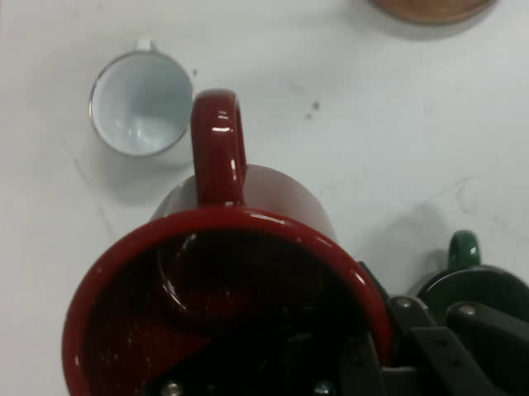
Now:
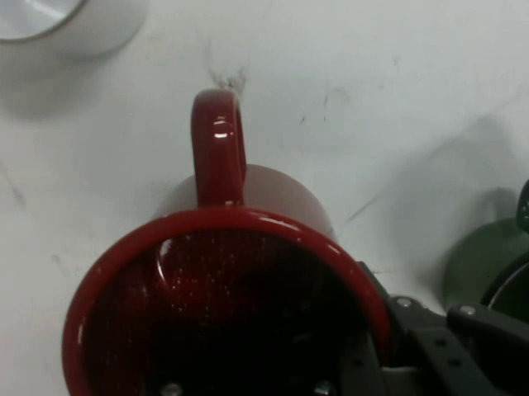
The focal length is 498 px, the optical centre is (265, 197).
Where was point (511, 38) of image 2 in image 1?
[435, 154]
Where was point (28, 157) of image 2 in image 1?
[130, 231]
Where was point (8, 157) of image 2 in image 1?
[117, 231]
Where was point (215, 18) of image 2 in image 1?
[252, 145]
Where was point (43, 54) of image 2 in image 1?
[146, 167]
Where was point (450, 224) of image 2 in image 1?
[407, 274]
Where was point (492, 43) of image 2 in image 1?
[423, 157]
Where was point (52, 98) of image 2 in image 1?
[149, 194]
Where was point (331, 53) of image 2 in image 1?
[323, 164]
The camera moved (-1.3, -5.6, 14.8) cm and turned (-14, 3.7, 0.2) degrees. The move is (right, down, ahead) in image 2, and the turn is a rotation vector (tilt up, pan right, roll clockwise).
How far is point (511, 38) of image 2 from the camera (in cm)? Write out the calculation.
Match in image 1: (435, 154)
Lens distortion: small
With the camera's turn undone = (435, 154) rotated by (14, -3.7, -0.2) degrees = (407, 28)
Disparity in x = 407 - 511 = -104 px
Pixels from centre = 407 - 265 = 142 px
Depth = (focal length · move right - pixels from centre · move ahead) / disparity = (498 · (-1.3) - 142 · 14.8) / (-104) = (-647.4 - 2101.6) / (-104) = -2749 / (-104) = 26.4 cm
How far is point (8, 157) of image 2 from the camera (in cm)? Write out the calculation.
Match in image 1: (117, 231)
Lens distortion: small
With the camera's turn undone = (117, 231) rotated by (14, -3.7, -0.2) degrees = (79, 108)
Disparity in x = 79 - 8 = 71 px
Pixels from centre = 79 - 265 = -186 px
Depth = (focal length · move right - pixels from centre · move ahead) / disparity = (498 · (-1.3) - (-186) · 14.8) / 71 = (-647.4 - (-2752.8)) / 71 = 2105.4 / 71 = 29.7 cm
